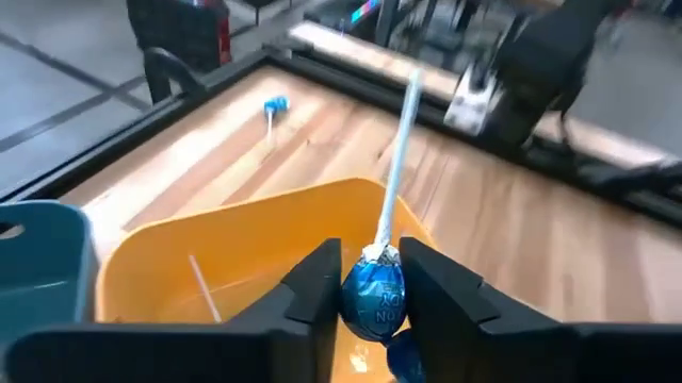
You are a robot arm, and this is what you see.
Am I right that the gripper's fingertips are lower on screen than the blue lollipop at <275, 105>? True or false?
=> True.
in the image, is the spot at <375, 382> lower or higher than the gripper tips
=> Lower.
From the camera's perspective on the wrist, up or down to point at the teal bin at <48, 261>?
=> Down.
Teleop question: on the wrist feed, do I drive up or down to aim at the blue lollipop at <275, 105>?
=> Up.
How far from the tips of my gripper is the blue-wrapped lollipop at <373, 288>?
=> 0.9 in.
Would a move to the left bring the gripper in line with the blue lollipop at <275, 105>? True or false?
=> True.
